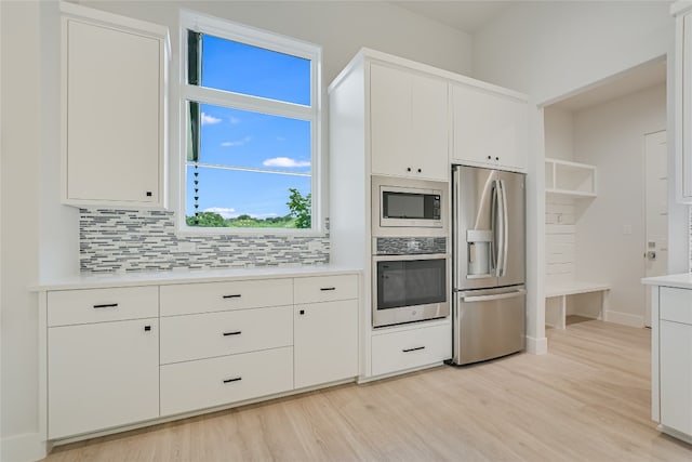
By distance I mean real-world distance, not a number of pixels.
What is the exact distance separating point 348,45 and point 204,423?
3224 millimetres

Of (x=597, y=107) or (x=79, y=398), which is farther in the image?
(x=597, y=107)

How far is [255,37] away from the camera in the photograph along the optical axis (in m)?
2.88

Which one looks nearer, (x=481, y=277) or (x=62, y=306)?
(x=62, y=306)

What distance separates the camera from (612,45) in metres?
2.52

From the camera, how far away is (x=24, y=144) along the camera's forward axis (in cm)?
168

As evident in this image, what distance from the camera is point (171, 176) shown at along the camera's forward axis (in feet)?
8.20

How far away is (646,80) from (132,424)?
5.75 metres

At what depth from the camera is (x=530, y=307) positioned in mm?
3139

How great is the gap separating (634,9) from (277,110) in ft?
9.14

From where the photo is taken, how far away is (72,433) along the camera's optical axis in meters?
1.72

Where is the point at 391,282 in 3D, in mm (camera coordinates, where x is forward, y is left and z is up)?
(2520, -347, -392)

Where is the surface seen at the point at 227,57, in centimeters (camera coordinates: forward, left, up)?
(282, 100, 146)

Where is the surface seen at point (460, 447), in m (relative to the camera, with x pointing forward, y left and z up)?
(1.73, -0.59, -1.12)

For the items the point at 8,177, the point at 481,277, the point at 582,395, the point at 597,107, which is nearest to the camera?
the point at 8,177

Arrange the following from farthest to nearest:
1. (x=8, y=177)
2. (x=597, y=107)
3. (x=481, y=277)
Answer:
(x=597, y=107) → (x=481, y=277) → (x=8, y=177)

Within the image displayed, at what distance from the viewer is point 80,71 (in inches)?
76.7

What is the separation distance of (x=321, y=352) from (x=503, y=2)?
370cm

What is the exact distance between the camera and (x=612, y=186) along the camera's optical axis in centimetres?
431

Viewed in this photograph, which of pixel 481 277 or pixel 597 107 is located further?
pixel 597 107

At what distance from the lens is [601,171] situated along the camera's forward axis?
4.44 metres

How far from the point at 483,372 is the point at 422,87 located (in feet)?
7.67

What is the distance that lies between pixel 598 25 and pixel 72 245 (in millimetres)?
4118
